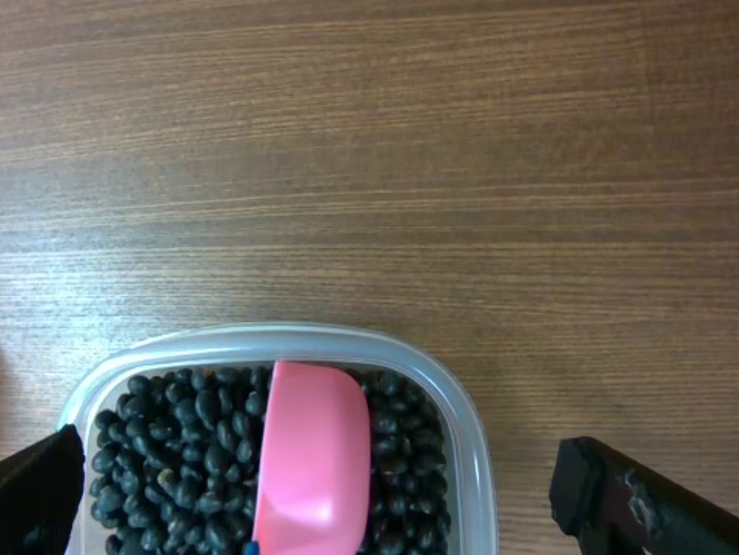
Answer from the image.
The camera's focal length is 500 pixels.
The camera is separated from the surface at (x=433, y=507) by 18.9 cm.
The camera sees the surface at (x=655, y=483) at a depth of 7.7 cm.
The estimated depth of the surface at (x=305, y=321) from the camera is 24.9 cm.
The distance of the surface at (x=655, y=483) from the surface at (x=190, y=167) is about 25.6 cm.
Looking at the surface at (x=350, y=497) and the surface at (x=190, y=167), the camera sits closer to the surface at (x=350, y=497).
